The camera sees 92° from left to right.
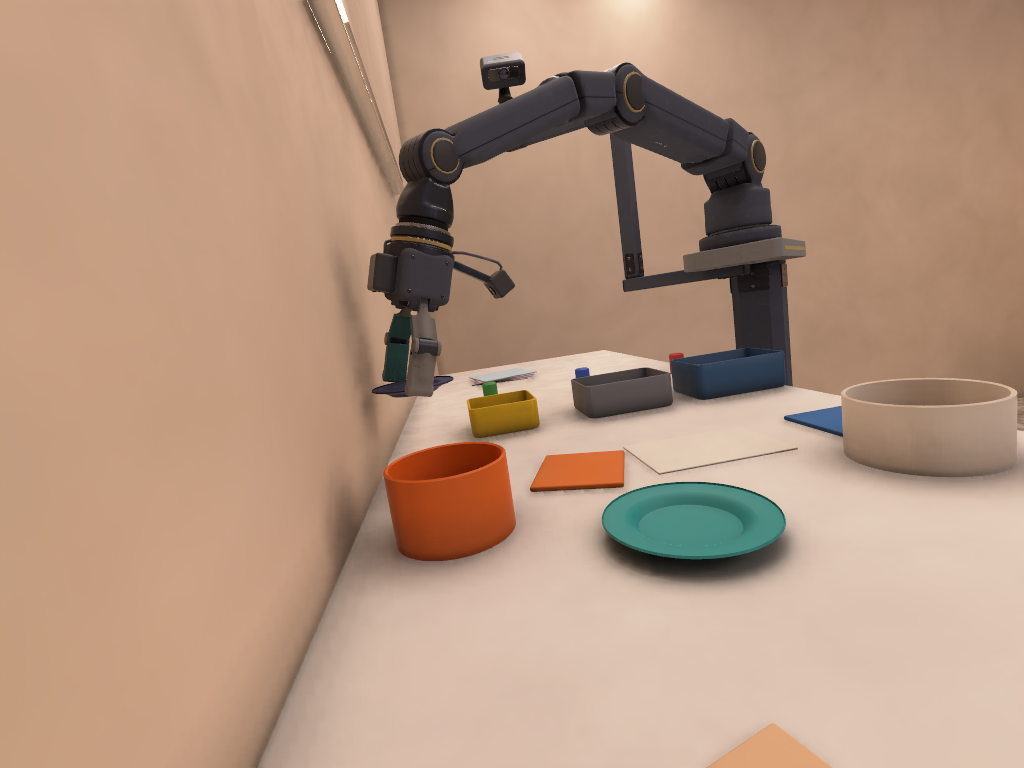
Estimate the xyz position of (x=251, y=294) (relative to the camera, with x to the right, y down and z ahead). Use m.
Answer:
(-0.136, -0.047, 0.257)

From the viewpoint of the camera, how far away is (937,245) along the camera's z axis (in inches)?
108.44

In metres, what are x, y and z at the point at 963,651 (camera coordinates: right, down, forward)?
(0.177, 0.105, 0.193)

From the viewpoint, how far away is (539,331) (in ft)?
8.331

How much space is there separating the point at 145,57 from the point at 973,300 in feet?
12.643

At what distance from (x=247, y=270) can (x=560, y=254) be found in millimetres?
2356

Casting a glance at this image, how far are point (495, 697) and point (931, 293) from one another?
11.716ft

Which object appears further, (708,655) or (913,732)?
(708,655)

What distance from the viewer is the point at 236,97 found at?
28.0cm

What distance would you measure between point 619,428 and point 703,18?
275.1 cm

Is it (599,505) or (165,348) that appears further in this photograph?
(599,505)

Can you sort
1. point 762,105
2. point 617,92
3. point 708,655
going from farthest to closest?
point 762,105 → point 617,92 → point 708,655

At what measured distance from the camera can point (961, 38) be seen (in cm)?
261.8

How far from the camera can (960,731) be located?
162mm

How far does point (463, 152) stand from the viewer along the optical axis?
1.584 feet

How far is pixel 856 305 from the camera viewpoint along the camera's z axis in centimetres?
274.0

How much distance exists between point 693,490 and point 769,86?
2948 millimetres

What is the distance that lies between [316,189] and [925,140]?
347.5cm

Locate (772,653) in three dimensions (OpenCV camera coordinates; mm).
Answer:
(109, 113, 206)

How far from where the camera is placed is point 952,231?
9.038ft

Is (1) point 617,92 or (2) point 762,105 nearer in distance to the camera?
(1) point 617,92

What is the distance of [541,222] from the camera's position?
247.0 cm

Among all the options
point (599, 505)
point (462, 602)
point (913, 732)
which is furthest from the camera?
point (599, 505)
